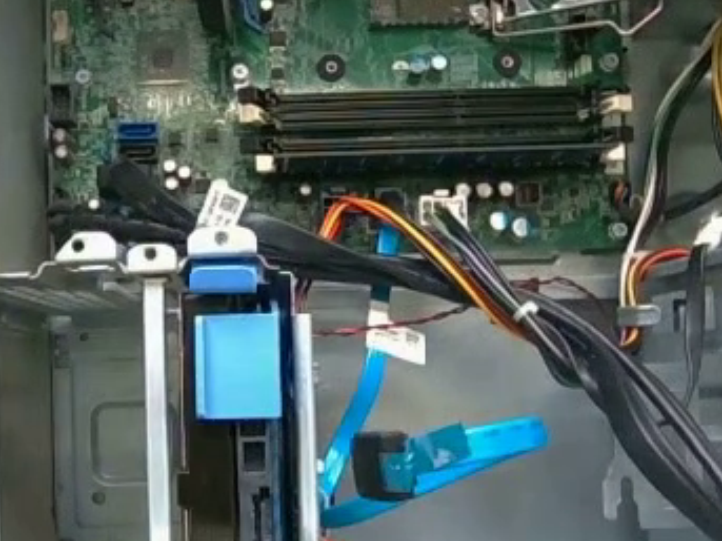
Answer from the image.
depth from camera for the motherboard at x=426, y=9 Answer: Around 36.9 centimeters
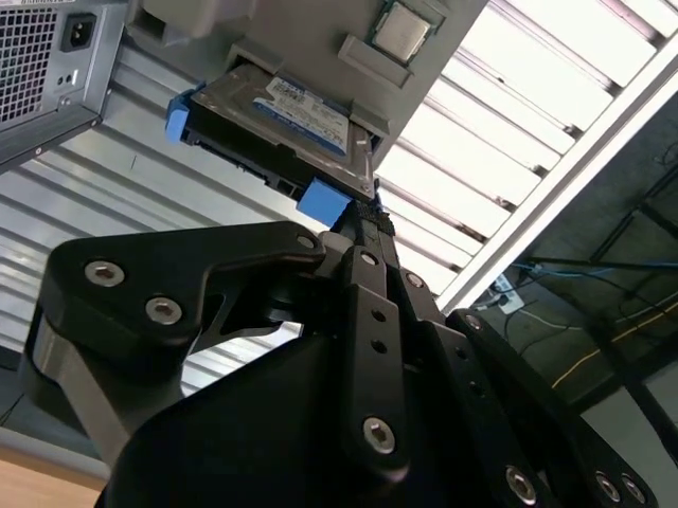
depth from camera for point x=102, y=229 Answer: Around 41.8 centimeters
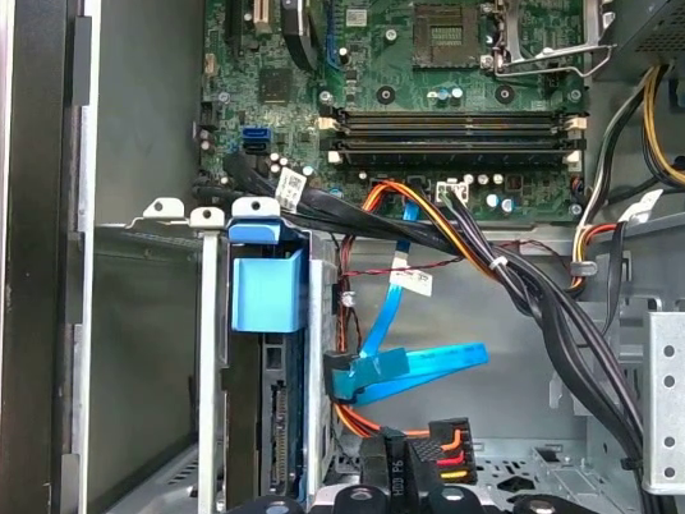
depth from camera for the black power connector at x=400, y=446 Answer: Around 15.9 centimeters
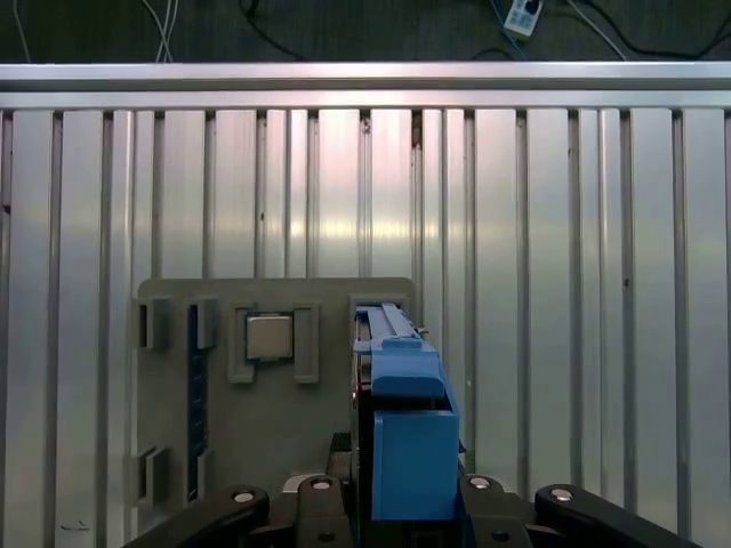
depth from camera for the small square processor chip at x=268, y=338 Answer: Around 32.6 centimeters
